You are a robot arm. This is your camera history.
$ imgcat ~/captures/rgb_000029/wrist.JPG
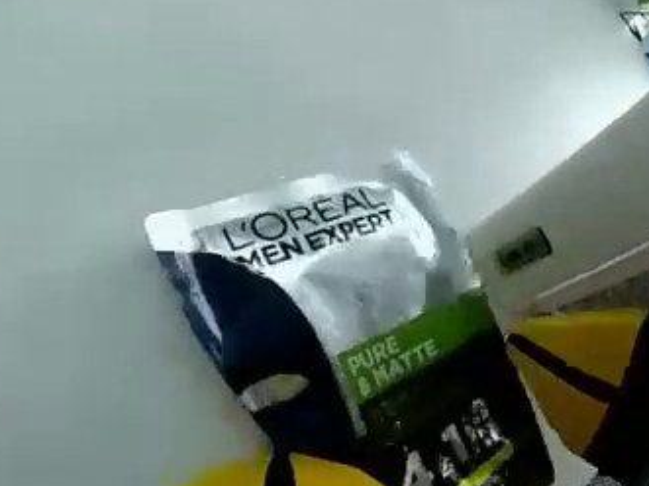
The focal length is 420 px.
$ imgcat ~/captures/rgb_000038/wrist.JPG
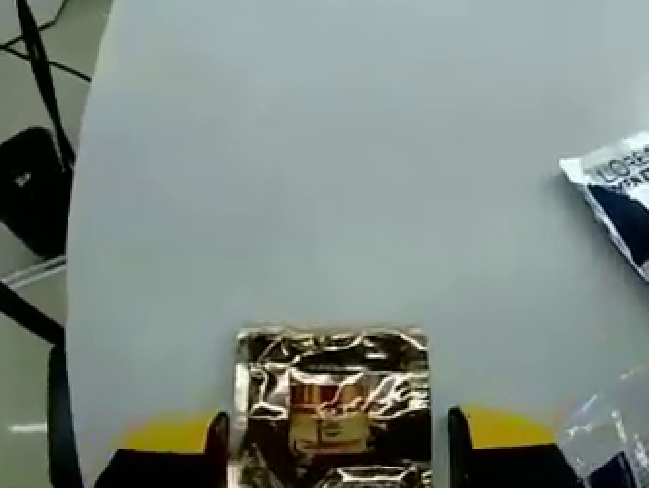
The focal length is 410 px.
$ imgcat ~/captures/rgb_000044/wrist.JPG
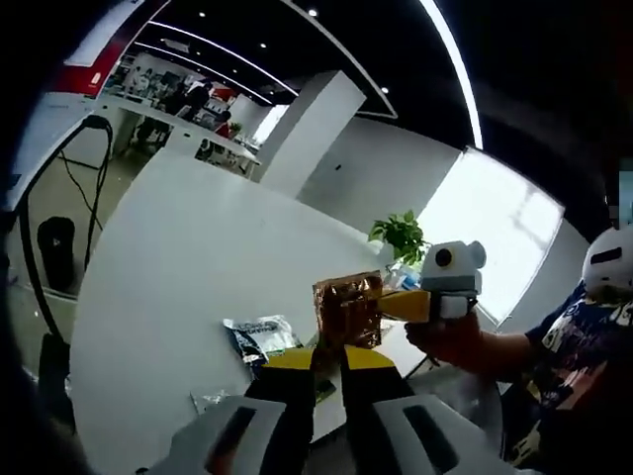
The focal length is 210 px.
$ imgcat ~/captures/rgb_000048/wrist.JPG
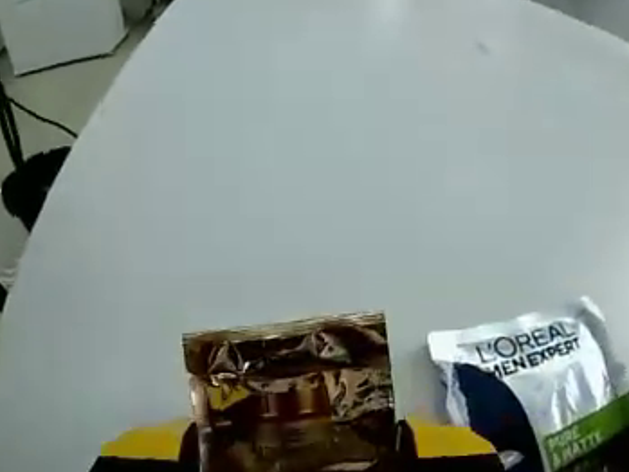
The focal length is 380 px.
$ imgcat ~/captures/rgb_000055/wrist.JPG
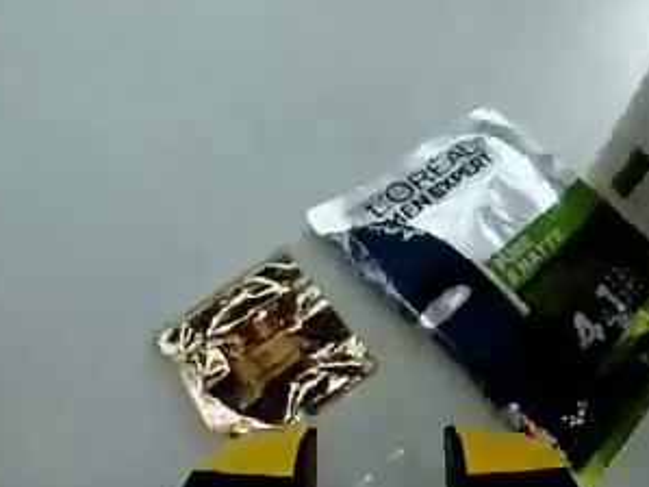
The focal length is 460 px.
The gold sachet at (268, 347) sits 16.7 cm from the camera.
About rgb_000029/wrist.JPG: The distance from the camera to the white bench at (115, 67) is 15.4 cm.
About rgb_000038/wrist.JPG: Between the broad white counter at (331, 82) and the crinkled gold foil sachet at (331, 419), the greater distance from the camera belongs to the broad white counter.
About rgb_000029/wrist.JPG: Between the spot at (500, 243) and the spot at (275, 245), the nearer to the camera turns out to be the spot at (275, 245).
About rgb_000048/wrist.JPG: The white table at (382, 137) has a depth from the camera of 26.7 cm.
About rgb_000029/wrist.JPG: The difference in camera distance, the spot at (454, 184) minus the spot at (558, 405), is 8.1 cm.
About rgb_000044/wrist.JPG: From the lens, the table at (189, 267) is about 30.2 cm away.
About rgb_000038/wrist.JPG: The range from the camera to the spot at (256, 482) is 11.1 cm.
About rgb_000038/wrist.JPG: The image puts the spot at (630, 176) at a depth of 16.4 cm.
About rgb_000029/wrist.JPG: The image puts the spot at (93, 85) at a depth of 14.7 cm.
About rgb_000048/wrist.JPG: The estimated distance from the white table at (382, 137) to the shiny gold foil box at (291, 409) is 21.3 cm.
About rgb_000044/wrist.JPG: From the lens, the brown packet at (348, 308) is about 13.9 cm away.
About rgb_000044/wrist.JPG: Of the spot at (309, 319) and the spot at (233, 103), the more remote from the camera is the spot at (233, 103).
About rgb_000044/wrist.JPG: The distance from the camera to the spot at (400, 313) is 14.6 cm.
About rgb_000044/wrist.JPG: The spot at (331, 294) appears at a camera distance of 13.8 cm.
